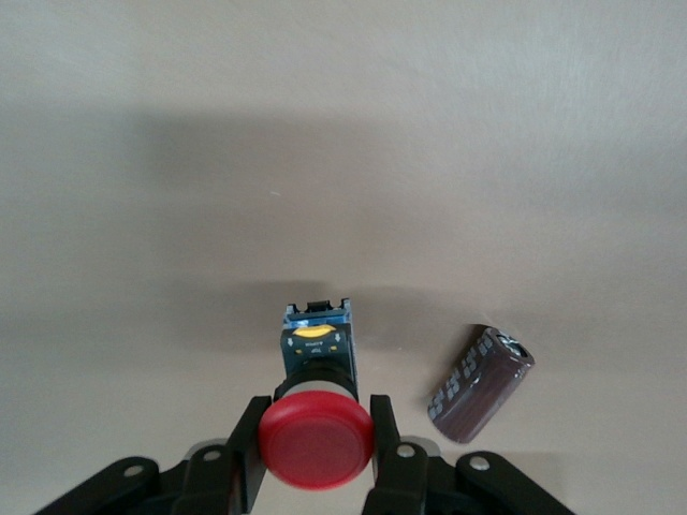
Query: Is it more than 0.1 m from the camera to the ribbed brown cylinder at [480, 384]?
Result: yes
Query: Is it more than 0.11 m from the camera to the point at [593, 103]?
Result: yes
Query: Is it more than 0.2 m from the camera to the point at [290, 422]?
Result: no
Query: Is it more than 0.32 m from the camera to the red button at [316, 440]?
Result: no
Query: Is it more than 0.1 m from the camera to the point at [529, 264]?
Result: yes
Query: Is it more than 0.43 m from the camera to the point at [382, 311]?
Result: no
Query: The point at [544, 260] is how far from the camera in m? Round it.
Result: From where the picture was taken, the point at [544, 260] is about 0.22 m away.
